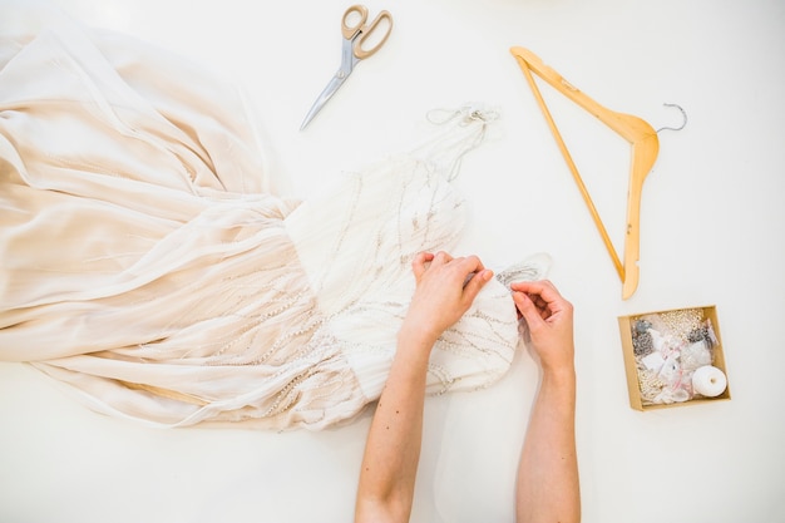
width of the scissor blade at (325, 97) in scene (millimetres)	17
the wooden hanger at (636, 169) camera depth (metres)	0.913
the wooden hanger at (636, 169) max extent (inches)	17.0
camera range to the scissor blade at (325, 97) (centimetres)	91.5
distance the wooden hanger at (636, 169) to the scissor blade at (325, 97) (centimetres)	52.1
